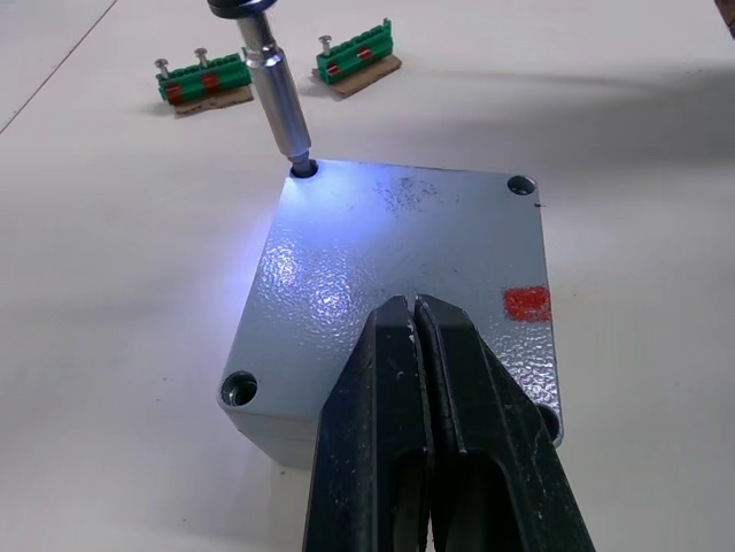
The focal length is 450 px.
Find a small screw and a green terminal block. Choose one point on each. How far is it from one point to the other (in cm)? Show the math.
Small screw: pixel (325, 39), depth ≈ 22.7 cm
Green terminal block: pixel (369, 46), depth ≈ 24.3 cm
Difference across the image ≈ 2.3 cm
Depth difference = 24.3 − 22.7 = 1.6 cm
Distance = √(difference across the image² + depth difference²) = √(2.3² + 1.6²) = 2.8 cm
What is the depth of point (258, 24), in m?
0.101
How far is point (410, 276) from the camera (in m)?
0.110
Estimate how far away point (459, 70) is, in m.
0.253
